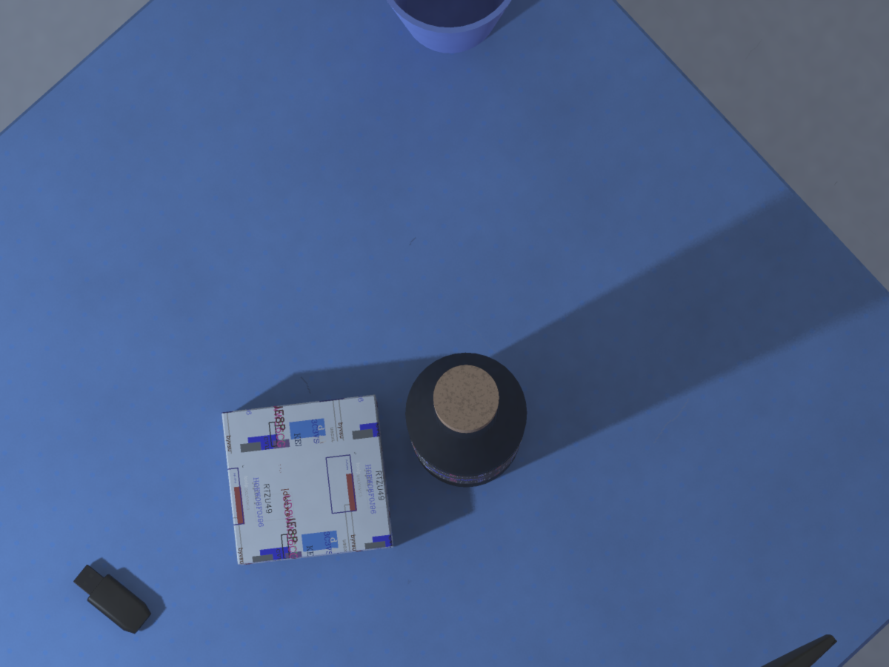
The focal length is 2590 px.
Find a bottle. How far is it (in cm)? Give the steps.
Pixel: (466, 419)
Opposite edges: (406, 404), (523, 434)
Size in the image = √((523 - 406)² + (434 - 404)²) = 121 px
True size ≈ 5.9 cm
Depth = focal length × true size / size in the image = 2590 × 5.9 / 121 = 126.3 cm
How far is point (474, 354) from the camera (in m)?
1.274
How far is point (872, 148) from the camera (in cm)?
229.3
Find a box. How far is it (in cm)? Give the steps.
Pixel: (307, 479)
Opposite edges: (229, 488), (384, 471)
Size in the image = √((384 - 229)² + (488 - 471)²) = 156 px
True size ≈ 8.3 cm
Depth = focal length × true size / size in the image = 2590 × 8.3 / 156 = 137.8 cm
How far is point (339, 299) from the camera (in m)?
1.419
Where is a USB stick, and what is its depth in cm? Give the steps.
Pixel: (113, 599)
Opposite edges: (80, 572), (142, 623)
Size in the image = √((142 - 80)² + (623 - 572)²) = 80 px
True size ≈ 4.4 cm
Depth = focal length × true size / size in the image = 2590 × 4.4 / 80 = 142.5 cm
